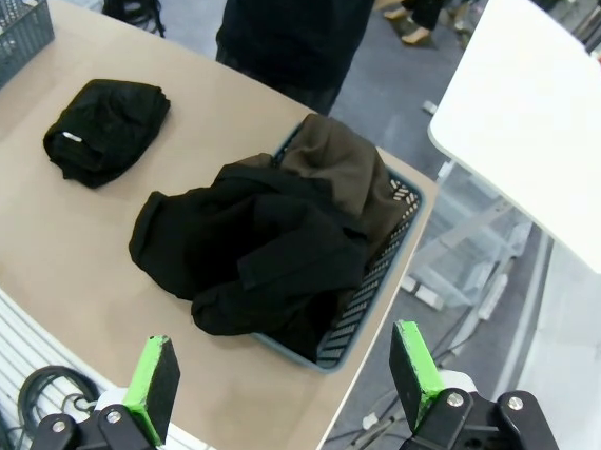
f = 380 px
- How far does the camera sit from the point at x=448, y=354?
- 1.529 metres
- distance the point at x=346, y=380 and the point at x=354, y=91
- 1.734 metres
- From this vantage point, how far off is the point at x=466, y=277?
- 1.681 metres
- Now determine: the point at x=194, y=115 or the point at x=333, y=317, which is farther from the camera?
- the point at x=194, y=115
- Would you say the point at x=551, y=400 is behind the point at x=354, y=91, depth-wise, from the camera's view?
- nope
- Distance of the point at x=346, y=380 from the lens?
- 0.545 metres
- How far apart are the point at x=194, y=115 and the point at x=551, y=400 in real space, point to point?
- 1.587 metres
